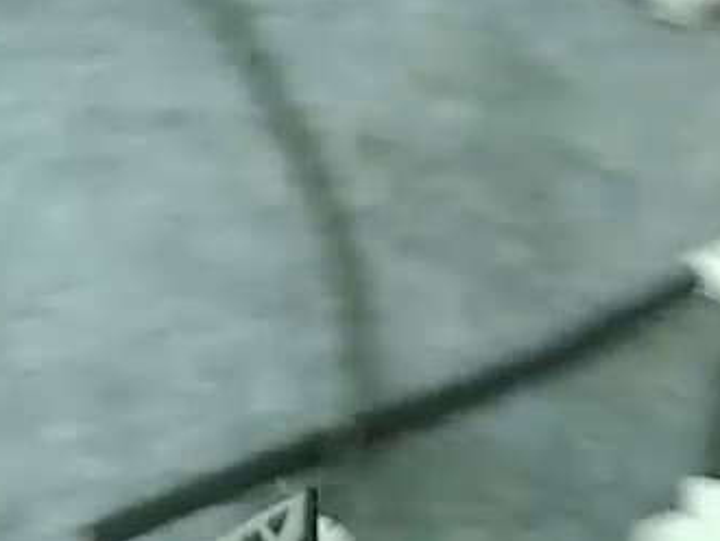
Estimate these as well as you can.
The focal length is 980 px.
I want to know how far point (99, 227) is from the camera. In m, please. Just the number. 0.184
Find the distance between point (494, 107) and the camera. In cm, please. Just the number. 20.5
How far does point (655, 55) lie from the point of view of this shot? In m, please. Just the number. 0.216
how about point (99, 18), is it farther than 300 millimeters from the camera nope
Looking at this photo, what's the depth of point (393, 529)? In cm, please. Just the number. 17.7
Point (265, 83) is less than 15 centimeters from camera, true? nope
